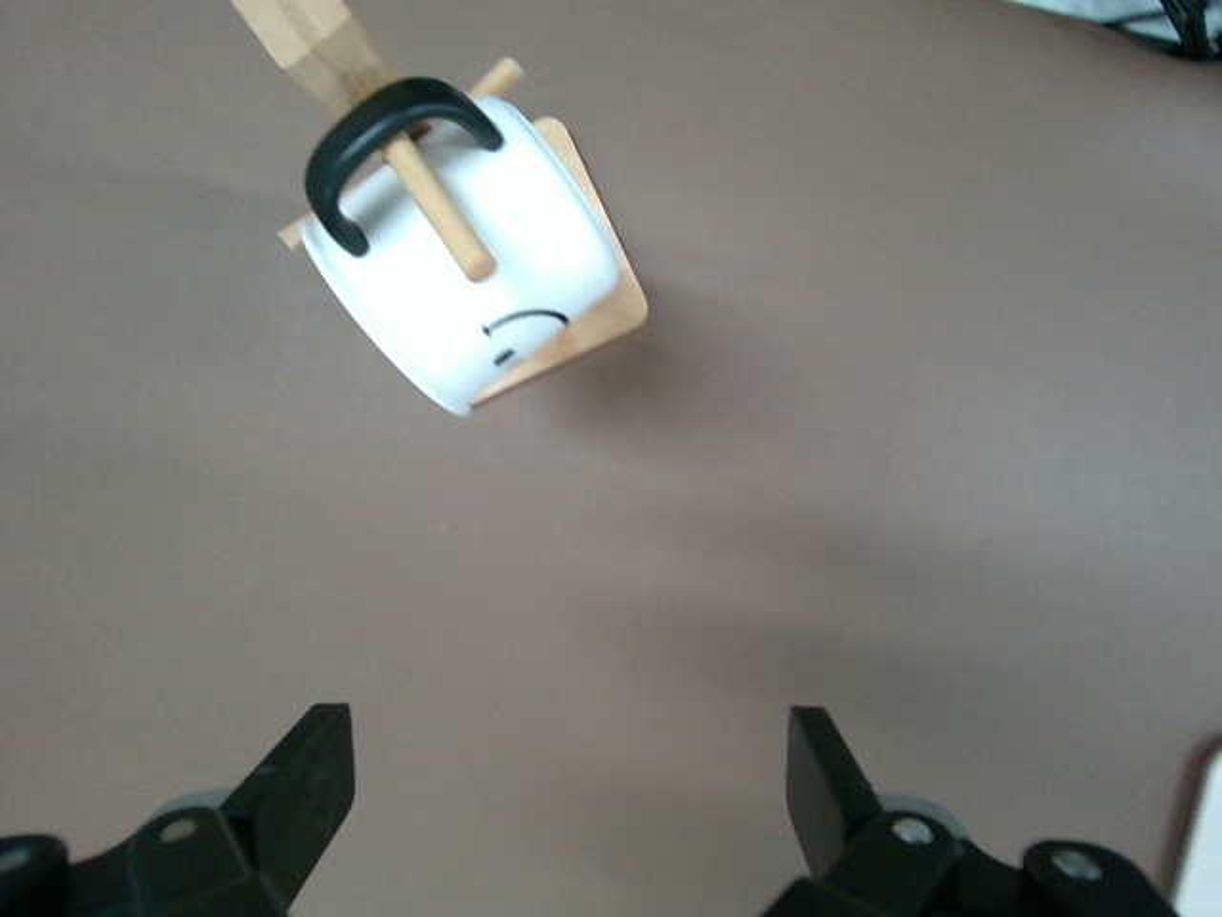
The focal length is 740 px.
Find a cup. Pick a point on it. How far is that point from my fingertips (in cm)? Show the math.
Where the fingertips would meet: at (570, 746), depth ≈ 16.4 cm
Cup: at (451, 333), depth ≈ 26.2 cm
Ahead = object depth − fingertip depth = 26.2 − 16.4 = 9.8 cm
Right of the fingertips ≈ -4.8 cm
Down from the fingertips ≈ -10.9 cm
Straight-line distance = √(ahead² + right² + down²) = √(9.8² + (-4.8)² + (-10.9)²) = 15.4 cm
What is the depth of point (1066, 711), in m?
0.545
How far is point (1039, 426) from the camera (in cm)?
53.4
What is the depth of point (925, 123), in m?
0.525
